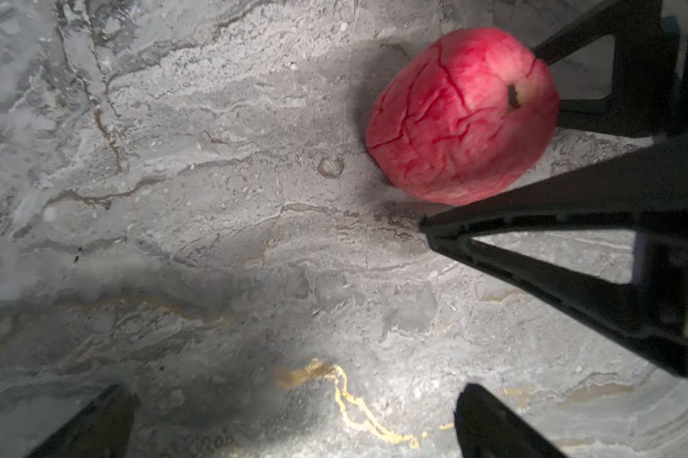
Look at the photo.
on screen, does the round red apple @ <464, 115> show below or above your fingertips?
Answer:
In the camera image, the round red apple @ <464, 115> is above the fingertips.
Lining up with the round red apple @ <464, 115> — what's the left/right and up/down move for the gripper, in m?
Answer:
Shift 0.062 m to the right and 0.062 m up.
